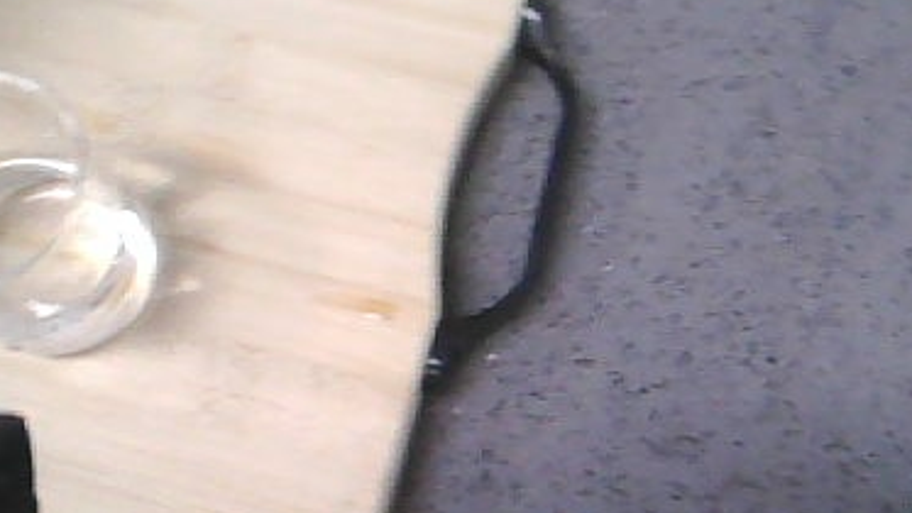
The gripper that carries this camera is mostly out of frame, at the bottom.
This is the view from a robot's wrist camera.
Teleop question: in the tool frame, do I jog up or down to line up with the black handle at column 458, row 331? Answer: down
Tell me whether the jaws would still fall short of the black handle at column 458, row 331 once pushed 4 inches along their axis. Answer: yep
